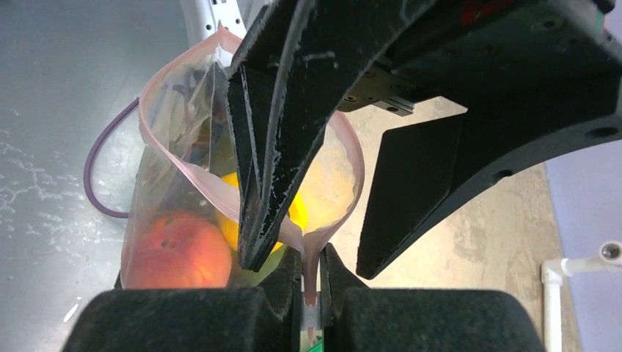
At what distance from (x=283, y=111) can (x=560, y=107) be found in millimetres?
81

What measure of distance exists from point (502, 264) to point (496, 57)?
638 mm

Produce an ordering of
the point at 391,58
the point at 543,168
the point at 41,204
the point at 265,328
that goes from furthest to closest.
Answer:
the point at 543,168 → the point at 41,204 → the point at 391,58 → the point at 265,328

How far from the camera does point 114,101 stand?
1.459 feet

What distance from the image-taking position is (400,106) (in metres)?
0.14

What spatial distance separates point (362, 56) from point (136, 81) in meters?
0.50

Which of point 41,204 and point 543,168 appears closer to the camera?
point 41,204

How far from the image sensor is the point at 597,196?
673 millimetres

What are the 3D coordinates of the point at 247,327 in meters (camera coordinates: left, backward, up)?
(0.007, -0.031, -0.015)

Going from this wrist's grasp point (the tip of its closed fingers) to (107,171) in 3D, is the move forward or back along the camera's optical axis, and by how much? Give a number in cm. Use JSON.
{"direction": "forward", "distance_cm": 26.4}

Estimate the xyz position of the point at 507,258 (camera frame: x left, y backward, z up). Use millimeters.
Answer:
(-375, -619, -154)

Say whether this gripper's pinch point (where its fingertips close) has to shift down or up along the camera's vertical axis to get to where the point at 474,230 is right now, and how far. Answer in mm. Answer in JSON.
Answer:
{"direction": "down", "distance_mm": 72}

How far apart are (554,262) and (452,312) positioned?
0.75 m

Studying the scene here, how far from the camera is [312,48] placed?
0.07 m

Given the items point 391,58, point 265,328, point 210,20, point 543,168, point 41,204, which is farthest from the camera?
point 543,168

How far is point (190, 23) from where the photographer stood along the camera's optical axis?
34.5 cm

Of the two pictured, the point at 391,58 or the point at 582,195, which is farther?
the point at 582,195

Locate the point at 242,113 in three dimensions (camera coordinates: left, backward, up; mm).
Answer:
(30, -130, 27)

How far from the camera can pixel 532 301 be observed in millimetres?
606

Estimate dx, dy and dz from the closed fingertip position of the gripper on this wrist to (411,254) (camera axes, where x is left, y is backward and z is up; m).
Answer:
(-0.163, -0.394, -0.101)

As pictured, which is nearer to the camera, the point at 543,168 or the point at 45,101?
the point at 45,101

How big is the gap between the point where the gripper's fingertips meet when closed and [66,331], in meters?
0.36

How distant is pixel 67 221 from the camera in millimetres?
379

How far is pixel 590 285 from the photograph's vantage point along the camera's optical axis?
2.116ft

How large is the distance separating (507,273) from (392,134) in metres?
0.59

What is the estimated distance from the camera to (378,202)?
15.5 centimetres

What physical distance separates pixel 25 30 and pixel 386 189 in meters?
0.56
